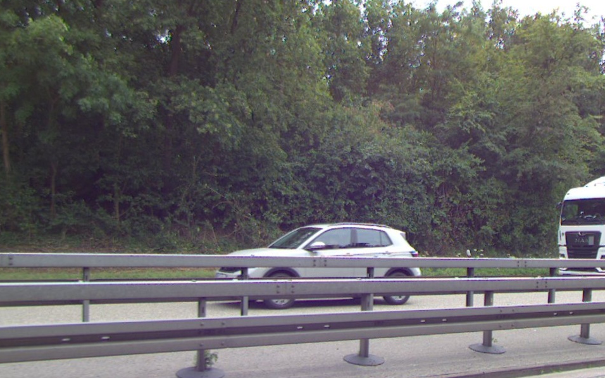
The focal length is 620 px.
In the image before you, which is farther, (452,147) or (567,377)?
(452,147)

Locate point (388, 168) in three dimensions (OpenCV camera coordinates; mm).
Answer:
(3896, -887, 28081)

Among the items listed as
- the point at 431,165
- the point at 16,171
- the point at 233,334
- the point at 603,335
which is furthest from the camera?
the point at 431,165

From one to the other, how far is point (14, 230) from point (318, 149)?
485 inches

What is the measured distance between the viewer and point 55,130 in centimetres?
2116

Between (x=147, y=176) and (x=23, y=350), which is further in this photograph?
(x=147, y=176)

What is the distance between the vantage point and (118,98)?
67.0ft

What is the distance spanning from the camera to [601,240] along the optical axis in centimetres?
2288

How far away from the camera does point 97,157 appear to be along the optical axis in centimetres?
2264

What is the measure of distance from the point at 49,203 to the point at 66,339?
1830 cm

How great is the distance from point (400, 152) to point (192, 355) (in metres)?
21.8

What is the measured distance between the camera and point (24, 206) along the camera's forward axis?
21824 mm

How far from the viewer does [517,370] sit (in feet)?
23.9

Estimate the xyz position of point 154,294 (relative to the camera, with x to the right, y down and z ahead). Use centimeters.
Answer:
(-145, 100, 623)

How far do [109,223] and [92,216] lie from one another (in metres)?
0.76

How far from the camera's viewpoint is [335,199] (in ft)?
89.0

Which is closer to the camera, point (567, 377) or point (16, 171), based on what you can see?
point (567, 377)

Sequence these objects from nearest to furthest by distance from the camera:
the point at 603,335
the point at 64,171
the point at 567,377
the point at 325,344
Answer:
the point at 567,377 < the point at 325,344 < the point at 603,335 < the point at 64,171

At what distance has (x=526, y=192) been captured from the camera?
31.8 m

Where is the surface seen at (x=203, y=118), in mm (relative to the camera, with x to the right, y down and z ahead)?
(-3089, -2114, 20296)

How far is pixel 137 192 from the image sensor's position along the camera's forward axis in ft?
77.4

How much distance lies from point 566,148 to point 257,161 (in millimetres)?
16638

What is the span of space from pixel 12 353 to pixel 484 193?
27656 mm
